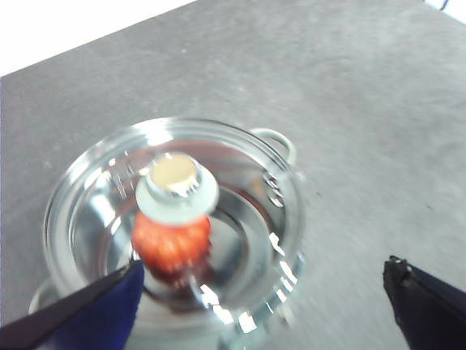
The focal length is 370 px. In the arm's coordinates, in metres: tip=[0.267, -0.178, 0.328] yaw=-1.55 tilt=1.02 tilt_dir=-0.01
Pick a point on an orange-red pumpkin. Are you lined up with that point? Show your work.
Orange-red pumpkin: at (171, 244)
Spot straight below the gripper: below the picture
Gap right in the picture ~ -0.085 m
Gap up in the picture ~ 0.131 m
Picture right, in the arm's axes = (cos(yaw), sin(yaw)) = (cos(-1.55), sin(-1.55)) = (0.021, -1.000)
Picture up, in the arm's axes = (-sin(yaw), cos(yaw)) = (1.000, 0.021)
Move = gap right * picture right + gap up * picture up = -0.085 * (0.021, -1.000) + 0.131 * (1.000, 0.021) = (0.129, 0.088) m
Target = tip + move = (0.267, -0.178) + (0.129, 0.088) = (0.396, -0.090) m
Length of the move = sqrt(0.129**2 + 0.088**2) = 0.156 m
Lined up (within 0.02 m)? 0.156 >= 0.02, so no
